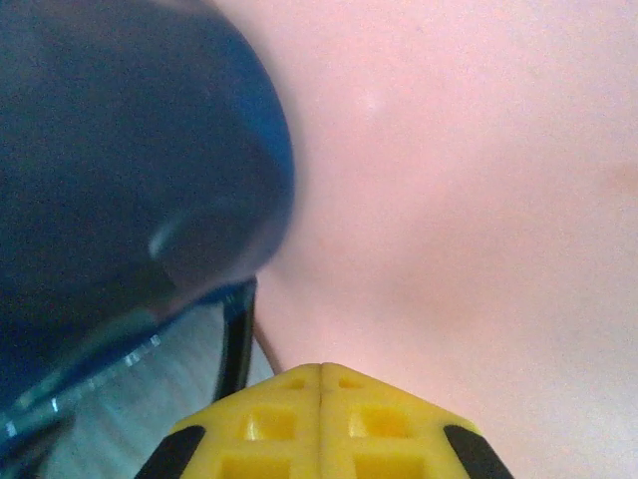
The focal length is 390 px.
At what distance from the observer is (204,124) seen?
89mm

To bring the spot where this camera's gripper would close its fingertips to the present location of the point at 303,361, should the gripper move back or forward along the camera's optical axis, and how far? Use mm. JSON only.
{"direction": "forward", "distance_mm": 43}

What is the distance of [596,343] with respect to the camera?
0.241 ft

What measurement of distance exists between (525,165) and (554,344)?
3.8 cm

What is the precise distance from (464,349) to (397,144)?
0.051 metres

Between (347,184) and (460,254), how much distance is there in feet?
0.099

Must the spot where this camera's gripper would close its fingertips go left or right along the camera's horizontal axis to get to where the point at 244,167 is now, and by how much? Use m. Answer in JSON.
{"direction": "left", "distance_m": 0.020}

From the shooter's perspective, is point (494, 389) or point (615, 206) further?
point (494, 389)

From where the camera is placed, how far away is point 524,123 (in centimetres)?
6.6

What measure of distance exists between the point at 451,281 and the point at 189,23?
8.4cm

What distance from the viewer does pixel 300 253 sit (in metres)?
0.114

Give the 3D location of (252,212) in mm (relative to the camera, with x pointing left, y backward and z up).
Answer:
(18, -101, 6)

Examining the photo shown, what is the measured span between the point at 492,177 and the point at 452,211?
0.011m

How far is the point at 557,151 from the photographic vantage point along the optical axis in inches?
2.53

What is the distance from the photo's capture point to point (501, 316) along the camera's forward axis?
83mm

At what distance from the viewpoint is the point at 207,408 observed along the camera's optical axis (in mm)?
70

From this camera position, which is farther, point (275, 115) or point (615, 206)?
point (275, 115)

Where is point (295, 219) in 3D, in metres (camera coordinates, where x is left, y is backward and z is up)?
(0.008, -0.109, 0.005)

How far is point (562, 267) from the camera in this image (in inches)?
2.83

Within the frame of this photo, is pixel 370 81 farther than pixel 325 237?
No

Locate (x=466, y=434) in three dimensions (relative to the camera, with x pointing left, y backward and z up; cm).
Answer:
(-2.3, -6.1, -3.1)

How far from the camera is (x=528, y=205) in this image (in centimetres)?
7.1

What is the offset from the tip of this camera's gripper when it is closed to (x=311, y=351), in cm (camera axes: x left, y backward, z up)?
(0.4, -3.8, -0.4)

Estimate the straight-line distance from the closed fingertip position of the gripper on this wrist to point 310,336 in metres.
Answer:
0.035

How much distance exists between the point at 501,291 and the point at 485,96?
3.9 centimetres
